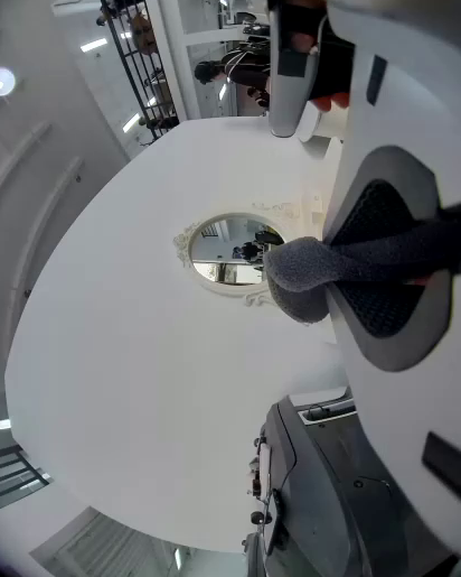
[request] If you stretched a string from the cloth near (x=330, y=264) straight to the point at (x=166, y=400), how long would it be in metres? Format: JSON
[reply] {"estimate_m": 0.967}
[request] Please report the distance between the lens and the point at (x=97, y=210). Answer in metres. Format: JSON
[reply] {"estimate_m": 1.135}
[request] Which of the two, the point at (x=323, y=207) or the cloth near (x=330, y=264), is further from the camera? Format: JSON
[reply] {"estimate": "point at (x=323, y=207)"}
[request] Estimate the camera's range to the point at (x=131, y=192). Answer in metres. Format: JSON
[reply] {"estimate_m": 1.126}
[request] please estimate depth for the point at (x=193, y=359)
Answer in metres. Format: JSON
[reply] {"estimate_m": 0.801}
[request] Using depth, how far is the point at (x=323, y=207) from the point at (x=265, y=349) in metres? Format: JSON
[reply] {"estimate_m": 0.791}
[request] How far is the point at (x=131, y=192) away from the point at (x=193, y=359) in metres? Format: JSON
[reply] {"estimate_m": 1.295}
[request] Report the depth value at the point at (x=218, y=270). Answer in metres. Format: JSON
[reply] {"estimate_m": 0.928}
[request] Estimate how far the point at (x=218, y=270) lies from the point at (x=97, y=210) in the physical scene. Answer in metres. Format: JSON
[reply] {"estimate_m": 1.204}
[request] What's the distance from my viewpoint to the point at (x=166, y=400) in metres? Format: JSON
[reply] {"estimate_m": 0.764}
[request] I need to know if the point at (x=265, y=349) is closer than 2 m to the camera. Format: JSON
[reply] {"estimate": true}
